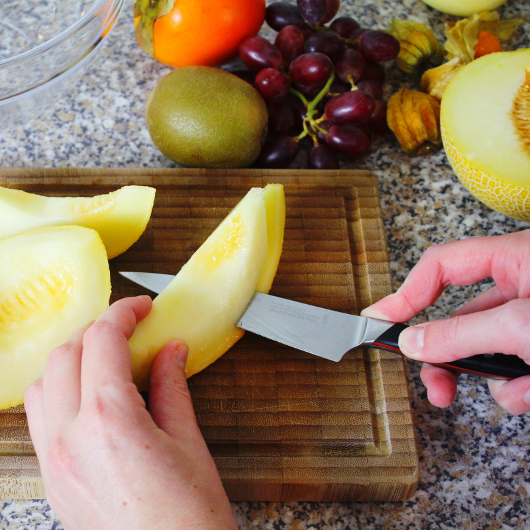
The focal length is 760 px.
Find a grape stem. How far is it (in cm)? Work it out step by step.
Pixel: (312, 111)
Edges: (299, 141), (333, 70)
Size in the image = √((333 - 299)² + (141 - 70)²) = 79 px
Actual size ≈ 4.5 cm
Distance from the camera = focal length × actual size / size in the image = 760 × 4.5 / 79 = 43.3 cm
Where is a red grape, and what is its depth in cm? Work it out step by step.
Pixel: (350, 107)
Edges: (326, 115), (374, 99)
Size in the image = √((374 - 326)² + (115 - 99)²) = 51 px
Actual size ≈ 2.7 cm
Distance from the camera = focal length × actual size / size in the image = 760 × 2.7 / 51 = 40.2 cm
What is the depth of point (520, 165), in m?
0.38
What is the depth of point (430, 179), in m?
0.45
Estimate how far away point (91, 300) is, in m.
0.34
